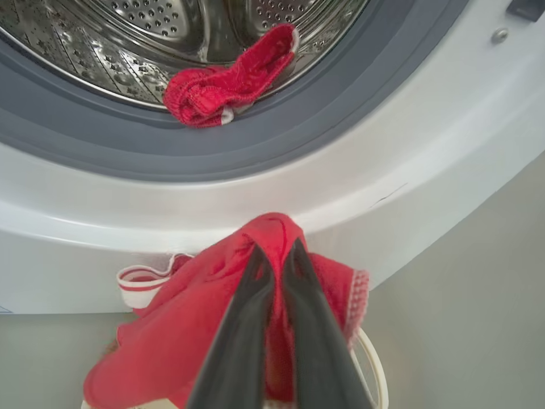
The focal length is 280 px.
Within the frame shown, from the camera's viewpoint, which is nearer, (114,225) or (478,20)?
(478,20)

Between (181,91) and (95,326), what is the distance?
38.0cm

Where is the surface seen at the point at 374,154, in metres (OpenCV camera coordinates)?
(0.084, -0.040, 0.225)

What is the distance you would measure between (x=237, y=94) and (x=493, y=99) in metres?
0.18

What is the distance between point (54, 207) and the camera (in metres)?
0.24

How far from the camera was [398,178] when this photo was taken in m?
0.23

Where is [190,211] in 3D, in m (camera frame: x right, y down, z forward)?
(-0.077, 0.007, 0.262)

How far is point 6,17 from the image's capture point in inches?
7.95

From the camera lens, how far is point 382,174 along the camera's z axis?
0.769 ft

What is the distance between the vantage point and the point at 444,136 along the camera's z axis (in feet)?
0.67

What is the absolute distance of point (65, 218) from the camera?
24.4cm

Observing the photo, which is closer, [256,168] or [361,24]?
[361,24]

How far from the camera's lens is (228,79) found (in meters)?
0.22

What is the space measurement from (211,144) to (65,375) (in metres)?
0.40

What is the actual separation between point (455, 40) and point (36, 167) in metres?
0.30

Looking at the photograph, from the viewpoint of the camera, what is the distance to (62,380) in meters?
0.36

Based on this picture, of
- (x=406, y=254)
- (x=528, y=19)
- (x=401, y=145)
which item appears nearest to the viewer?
(x=528, y=19)

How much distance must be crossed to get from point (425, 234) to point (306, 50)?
239 mm

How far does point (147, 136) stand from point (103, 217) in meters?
0.09

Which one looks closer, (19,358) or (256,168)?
(256,168)

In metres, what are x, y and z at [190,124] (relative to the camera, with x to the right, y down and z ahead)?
(-0.066, -0.065, 0.228)

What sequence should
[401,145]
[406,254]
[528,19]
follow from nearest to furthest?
[528,19], [401,145], [406,254]

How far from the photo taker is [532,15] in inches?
5.72
